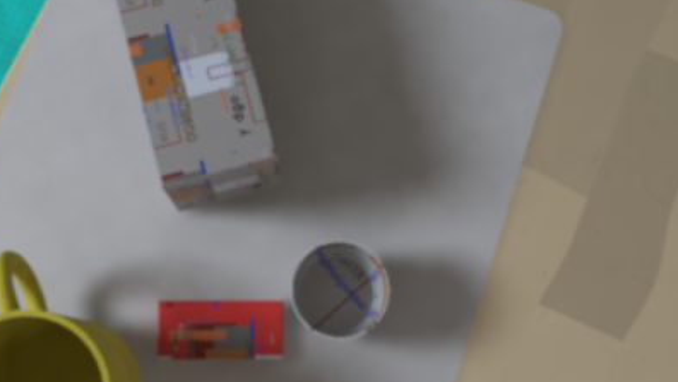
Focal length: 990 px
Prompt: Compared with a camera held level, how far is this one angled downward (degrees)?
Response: approximately 80 deg

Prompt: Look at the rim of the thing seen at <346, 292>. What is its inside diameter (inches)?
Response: approximately 2.0 inches

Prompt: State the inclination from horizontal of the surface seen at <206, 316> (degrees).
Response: approximately 0 deg

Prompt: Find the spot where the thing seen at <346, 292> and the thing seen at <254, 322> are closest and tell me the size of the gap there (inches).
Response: approximately 0.3 inches

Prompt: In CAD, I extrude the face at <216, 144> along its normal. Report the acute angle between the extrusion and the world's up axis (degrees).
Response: approximately 0 deg

